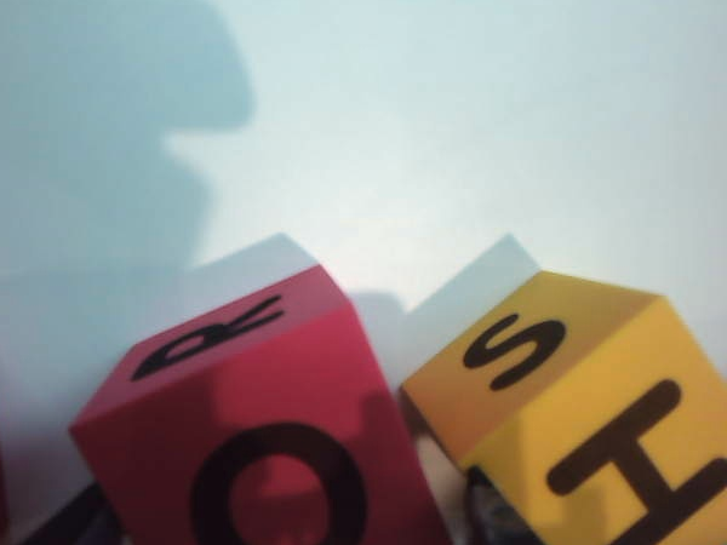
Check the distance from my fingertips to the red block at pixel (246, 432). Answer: 13 mm
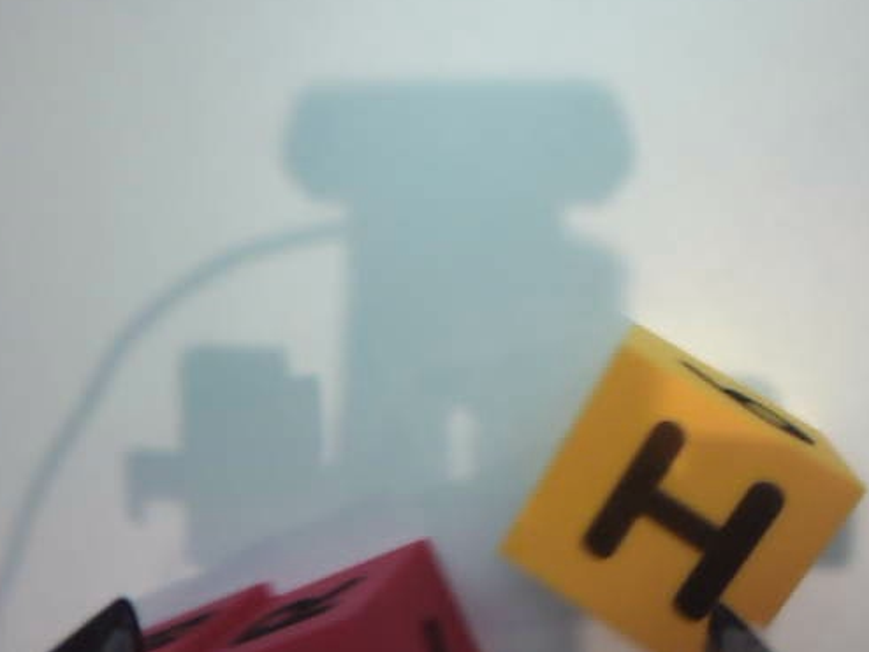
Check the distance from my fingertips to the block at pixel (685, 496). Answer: 67 mm
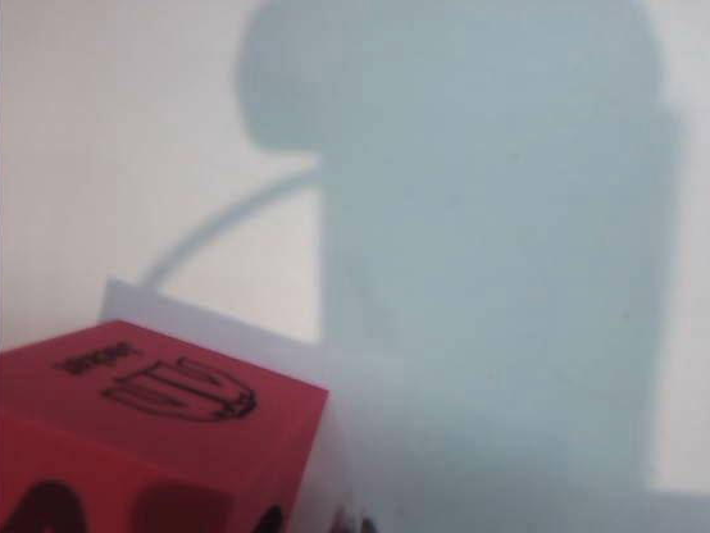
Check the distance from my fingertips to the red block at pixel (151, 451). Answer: 35 mm
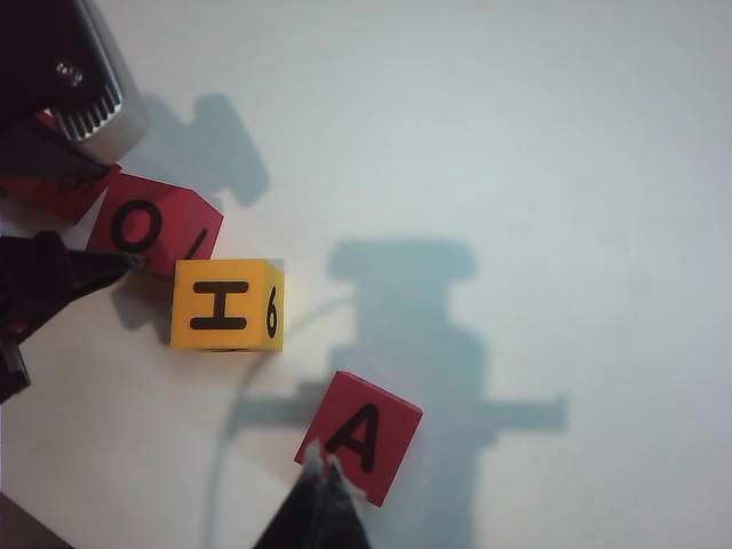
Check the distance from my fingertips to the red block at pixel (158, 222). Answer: 240 mm
